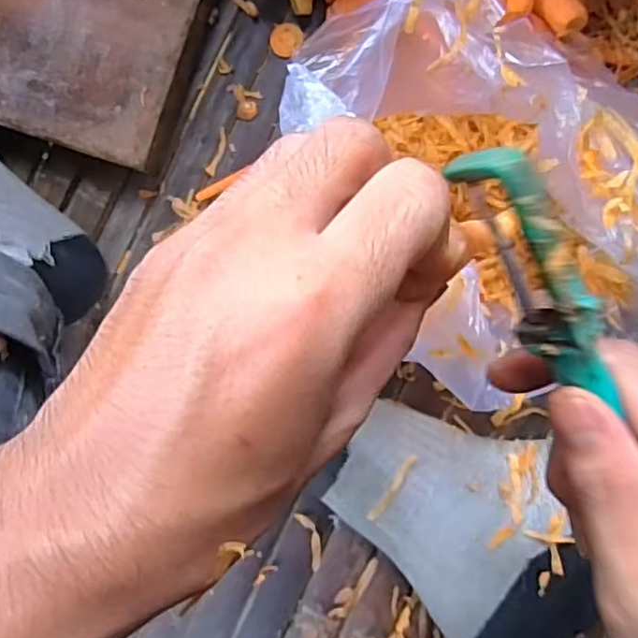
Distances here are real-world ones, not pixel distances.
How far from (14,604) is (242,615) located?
0.349 metres

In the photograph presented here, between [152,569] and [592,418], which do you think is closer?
[152,569]

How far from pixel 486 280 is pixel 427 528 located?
0.455 feet

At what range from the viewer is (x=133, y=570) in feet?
0.446

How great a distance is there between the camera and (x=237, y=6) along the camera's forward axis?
400 millimetres

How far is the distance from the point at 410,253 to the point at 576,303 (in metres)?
0.063

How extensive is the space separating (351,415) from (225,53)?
0.319 metres

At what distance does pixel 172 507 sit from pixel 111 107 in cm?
31.4

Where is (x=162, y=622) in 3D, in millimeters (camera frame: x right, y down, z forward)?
(-108, 202, 458)

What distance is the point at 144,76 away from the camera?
0.371 m

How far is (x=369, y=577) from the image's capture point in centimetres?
43.2

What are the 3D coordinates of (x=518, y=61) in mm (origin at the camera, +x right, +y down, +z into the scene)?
(79, -103, 238)

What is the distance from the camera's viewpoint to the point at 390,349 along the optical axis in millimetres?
177

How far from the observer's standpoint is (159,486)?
135 mm

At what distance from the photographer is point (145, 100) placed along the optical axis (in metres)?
0.372

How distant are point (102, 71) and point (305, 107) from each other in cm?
20.4

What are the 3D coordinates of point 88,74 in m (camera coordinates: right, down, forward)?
(-0.147, -0.158, 0.379)

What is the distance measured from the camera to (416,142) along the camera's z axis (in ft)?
1.151

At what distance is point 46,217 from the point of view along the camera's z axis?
38.2 cm
